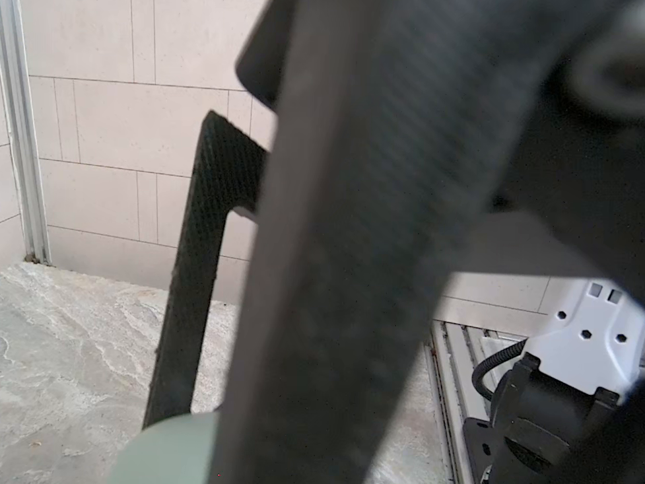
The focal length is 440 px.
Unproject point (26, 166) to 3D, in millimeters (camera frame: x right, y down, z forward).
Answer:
(-533, -129, 710)

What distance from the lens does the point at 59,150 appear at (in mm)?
713

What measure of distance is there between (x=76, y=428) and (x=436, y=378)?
17.73 inches

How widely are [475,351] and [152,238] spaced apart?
21.31 inches

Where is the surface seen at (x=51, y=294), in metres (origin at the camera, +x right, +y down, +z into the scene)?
(-0.441, 0.081, 0.644)

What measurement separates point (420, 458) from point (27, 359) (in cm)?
48.4

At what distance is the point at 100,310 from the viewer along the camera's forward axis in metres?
0.624

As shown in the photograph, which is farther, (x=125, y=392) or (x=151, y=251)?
(x=151, y=251)

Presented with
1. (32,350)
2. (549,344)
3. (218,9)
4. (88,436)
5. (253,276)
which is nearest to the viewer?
(253,276)

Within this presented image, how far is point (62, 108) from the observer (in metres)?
0.686

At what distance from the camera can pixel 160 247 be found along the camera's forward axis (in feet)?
2.496

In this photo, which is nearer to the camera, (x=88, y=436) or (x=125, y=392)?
(x=88, y=436)

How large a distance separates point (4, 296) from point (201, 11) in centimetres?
51.2

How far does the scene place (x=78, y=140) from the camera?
0.702 metres

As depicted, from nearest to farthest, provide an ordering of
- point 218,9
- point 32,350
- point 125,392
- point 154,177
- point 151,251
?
point 125,392 → point 32,350 → point 218,9 → point 154,177 → point 151,251

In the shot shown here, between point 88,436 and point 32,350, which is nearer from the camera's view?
point 88,436

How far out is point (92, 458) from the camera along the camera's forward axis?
1.312 feet

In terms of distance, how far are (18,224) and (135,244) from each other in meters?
0.227

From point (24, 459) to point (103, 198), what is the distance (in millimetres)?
462

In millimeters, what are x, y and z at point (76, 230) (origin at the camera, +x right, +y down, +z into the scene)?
(-468, -20, 767)

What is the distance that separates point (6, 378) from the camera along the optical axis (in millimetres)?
471

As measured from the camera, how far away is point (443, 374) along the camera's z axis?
2.045 ft

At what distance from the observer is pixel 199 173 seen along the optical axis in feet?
0.322
